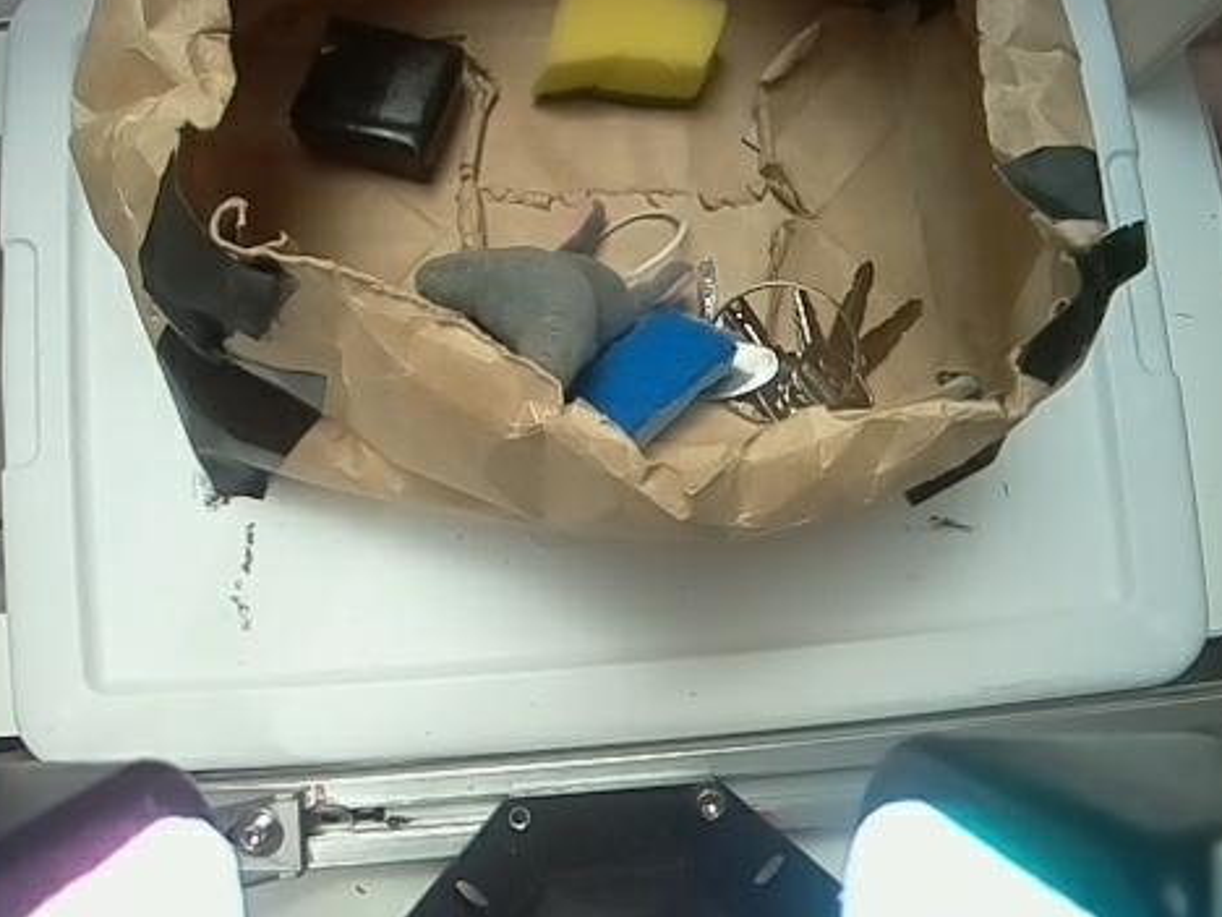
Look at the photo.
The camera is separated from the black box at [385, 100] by 284 mm.
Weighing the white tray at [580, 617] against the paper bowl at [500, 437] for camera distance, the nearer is the paper bowl.
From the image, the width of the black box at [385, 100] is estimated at 50 mm.
